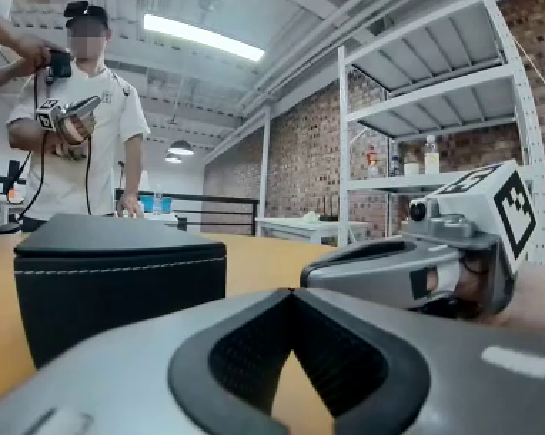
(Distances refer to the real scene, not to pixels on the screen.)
Straight-line distance, pixel (149, 310) to pixel (117, 261): 5 cm.
Straight-line distance, pixel (104, 184) to the box at (119, 280): 91 cm.
The range from the camera to pixel (241, 274) is 49 cm.
